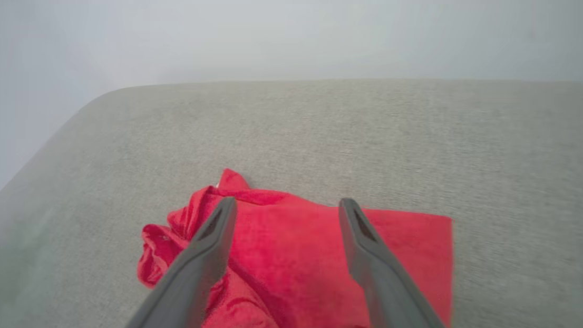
How far is the spot at <523, 91> to the spot at <330, 46>? [centimetres] Answer: 32
Depth of the spot at <266, 192> from the viewer? [centimetres] Answer: 24
In terms of distance from the camera, does the spot at <330, 46> exceed the spot at <523, 91>? Answer: Yep
Is the distance from the camera to the spot at <205, 70> greater than the distance to the spot at <406, 98>? Answer: Yep
I'm checking: the spot at <157, 175> further than 70 centimetres from the camera? Answer: Nope
Tell me how far into the scene the spot at <176, 96> sits, measured from the camera. [centimetres] Answer: 46
If you stretched a string from the spot at <205, 70> straight to the spot at <157, 175>, how long would it be? [centimetres] Answer: 42
distance the spot at <266, 192> and the spot at <176, 96>
[centimetres] Answer: 32
